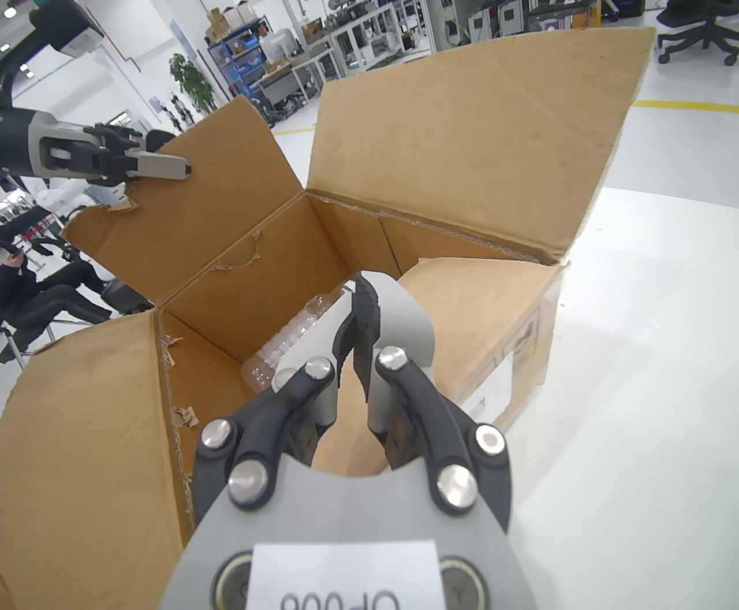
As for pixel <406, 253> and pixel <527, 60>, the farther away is pixel <406, 253>.
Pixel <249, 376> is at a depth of 34.6 centimeters.
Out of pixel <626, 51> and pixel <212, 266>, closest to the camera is pixel <626, 51>.
